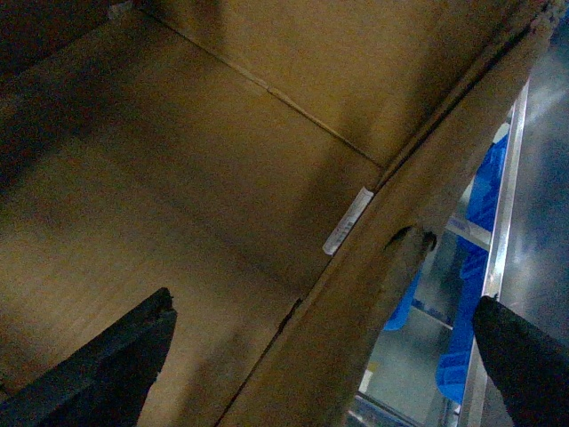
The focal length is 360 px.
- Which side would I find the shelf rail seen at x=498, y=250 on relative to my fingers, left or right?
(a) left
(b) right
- b
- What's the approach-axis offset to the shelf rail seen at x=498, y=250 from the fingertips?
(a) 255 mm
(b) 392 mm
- a
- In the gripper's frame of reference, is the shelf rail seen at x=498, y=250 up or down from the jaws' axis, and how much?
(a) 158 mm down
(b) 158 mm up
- a
